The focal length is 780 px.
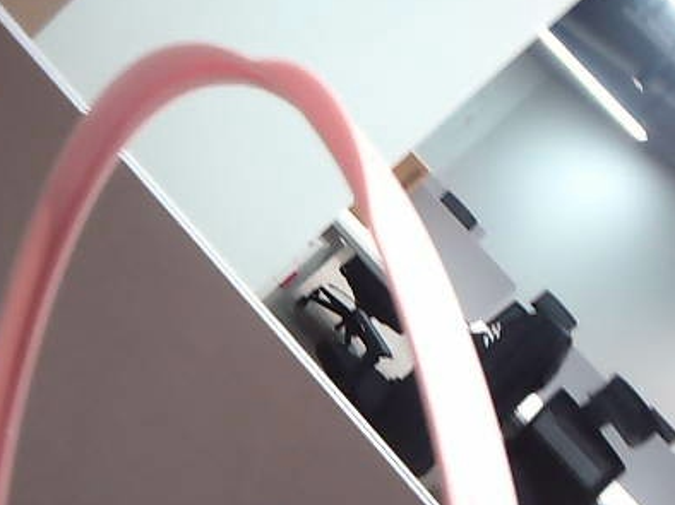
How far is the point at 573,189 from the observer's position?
5.592 meters

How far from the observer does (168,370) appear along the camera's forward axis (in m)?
0.511

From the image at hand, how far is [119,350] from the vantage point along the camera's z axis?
1.691ft

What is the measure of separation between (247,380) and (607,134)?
5.577 m

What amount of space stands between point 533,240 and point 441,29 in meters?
3.810

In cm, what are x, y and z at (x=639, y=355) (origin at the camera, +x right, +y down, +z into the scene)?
(200.4, 67.9, 520.3)

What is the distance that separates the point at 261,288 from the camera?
7.620ft

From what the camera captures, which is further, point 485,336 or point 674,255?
point 674,255

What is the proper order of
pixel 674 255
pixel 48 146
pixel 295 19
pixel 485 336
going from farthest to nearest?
1. pixel 674 255
2. pixel 485 336
3. pixel 295 19
4. pixel 48 146

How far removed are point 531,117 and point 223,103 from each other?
433.1 centimetres

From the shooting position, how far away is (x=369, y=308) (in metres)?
4.030

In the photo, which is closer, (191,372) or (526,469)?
(191,372)

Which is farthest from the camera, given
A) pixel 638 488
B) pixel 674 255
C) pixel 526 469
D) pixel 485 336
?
pixel 674 255

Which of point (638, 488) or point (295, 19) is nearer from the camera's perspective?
point (295, 19)

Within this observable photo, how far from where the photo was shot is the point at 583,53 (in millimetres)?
5437

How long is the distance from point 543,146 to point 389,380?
133.10 inches

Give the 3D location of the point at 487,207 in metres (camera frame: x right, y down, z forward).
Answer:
(1.113, -0.331, 5.758)

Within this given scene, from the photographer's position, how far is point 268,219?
2167 millimetres

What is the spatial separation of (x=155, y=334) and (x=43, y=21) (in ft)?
4.582

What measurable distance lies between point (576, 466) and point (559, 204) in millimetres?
2914

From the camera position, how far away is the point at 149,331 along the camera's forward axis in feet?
1.673

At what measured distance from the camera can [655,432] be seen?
300.8cm

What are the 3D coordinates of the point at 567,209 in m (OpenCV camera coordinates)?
(1.651, -0.308, 5.568)
